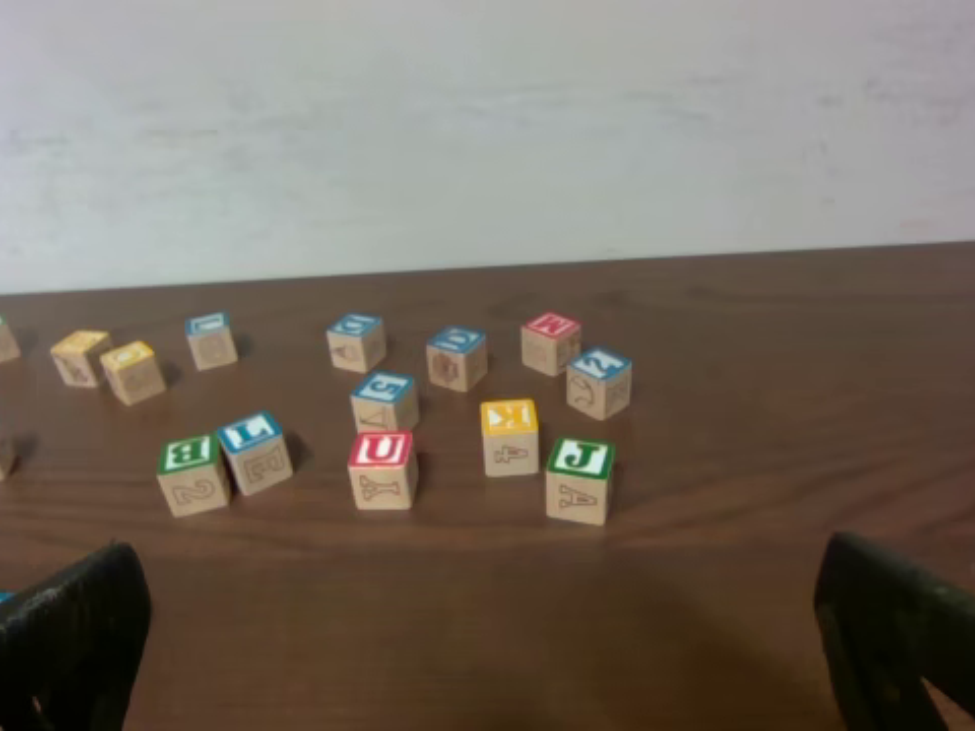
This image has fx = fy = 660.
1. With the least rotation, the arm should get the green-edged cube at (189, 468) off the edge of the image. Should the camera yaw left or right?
Right
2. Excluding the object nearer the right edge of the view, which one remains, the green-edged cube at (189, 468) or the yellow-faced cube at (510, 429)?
The green-edged cube
